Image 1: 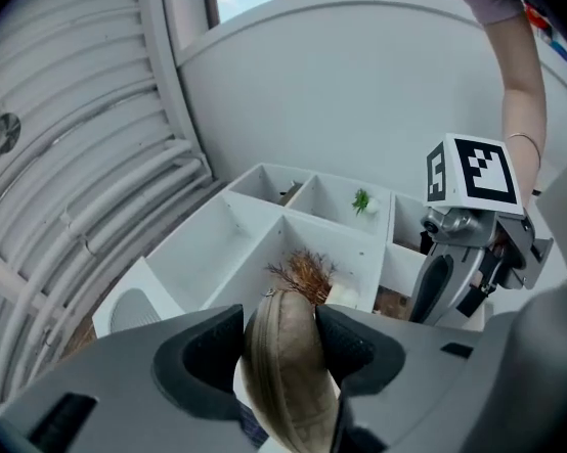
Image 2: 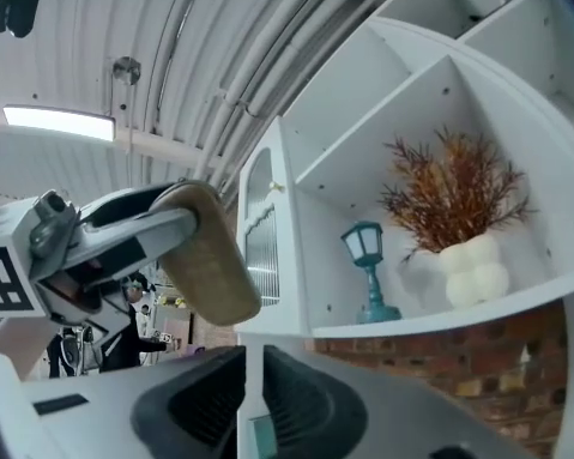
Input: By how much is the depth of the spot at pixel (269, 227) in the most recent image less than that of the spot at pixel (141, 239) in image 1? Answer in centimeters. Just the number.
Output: 46.0
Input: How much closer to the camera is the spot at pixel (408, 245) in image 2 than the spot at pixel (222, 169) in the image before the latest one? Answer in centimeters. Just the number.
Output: 95.5
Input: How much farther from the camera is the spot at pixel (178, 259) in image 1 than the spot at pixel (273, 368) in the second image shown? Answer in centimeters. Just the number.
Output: 44.7
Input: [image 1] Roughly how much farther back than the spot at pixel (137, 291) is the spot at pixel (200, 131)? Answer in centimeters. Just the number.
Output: 81.0
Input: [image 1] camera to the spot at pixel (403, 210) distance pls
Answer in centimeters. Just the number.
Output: 54.0
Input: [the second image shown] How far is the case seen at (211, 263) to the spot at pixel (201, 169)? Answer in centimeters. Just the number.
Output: 159.3
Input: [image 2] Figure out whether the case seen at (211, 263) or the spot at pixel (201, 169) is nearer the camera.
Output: case seen at (211, 263)
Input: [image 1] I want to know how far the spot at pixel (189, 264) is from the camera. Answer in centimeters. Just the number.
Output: 58.1
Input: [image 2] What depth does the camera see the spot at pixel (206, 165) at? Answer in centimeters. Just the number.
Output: 147.0
